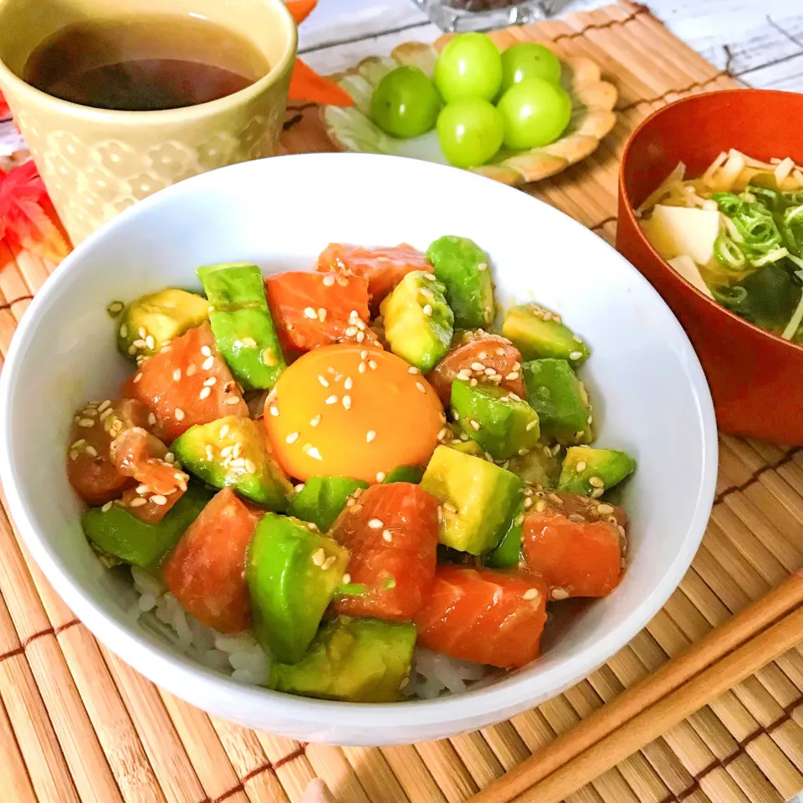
### How broad is the green grape located at (534,114)?
a. 2.8 inches
b. 1.1 inches
c. 1.7 inches
b. 1.1 inches

### Would you mind estimating how wide the raw egg yolk located at (351,415) is?
a. 1.2 inches
b. 1.7 inches
b. 1.7 inches

### Who's closer to the camera, the avocado cube located at (352,663) or the green grape located at (534,114)?
a. the avocado cube
b. the green grape
a. the avocado cube

### Work out which of the raw egg yolk located at (351,415) and the dark tea in mug located at (145,63) is closer to the camera.
a. the raw egg yolk
b. the dark tea in mug
a. the raw egg yolk

